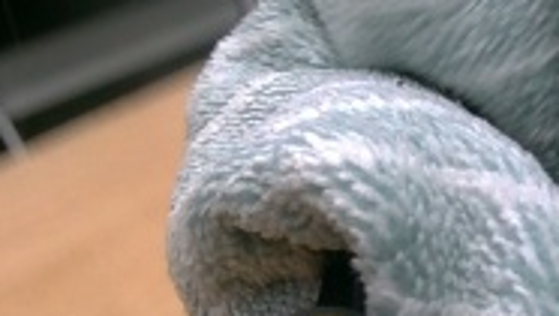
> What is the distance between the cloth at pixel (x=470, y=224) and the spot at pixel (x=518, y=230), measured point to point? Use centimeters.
0.6 centimeters
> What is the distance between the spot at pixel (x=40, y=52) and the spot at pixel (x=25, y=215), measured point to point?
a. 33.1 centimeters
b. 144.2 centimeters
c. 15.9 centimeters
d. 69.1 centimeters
b.
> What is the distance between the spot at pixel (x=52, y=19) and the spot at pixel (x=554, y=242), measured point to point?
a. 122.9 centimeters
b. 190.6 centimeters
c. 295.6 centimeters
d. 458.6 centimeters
b.
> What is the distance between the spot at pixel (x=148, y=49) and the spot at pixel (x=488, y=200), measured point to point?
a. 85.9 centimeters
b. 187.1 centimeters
b.
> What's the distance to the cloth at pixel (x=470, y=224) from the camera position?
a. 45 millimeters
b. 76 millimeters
b.
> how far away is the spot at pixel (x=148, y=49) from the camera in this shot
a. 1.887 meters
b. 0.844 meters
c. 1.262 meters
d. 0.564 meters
a.
